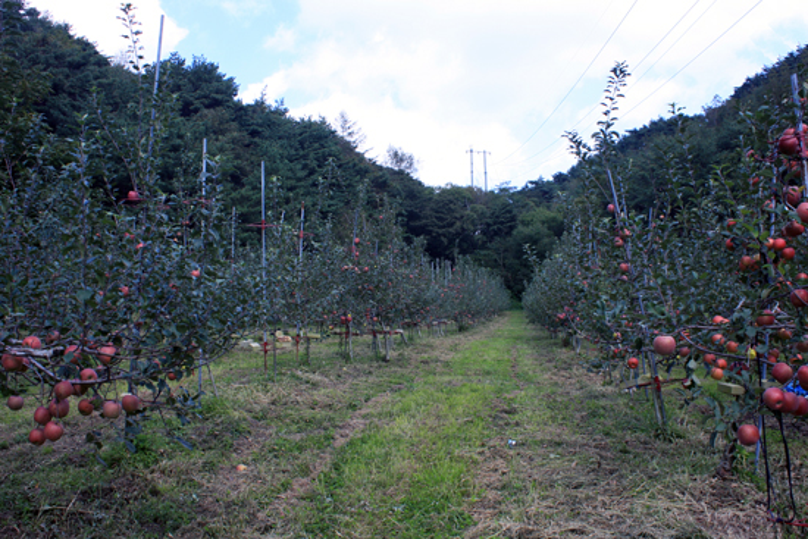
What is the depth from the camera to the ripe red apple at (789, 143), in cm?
208.6
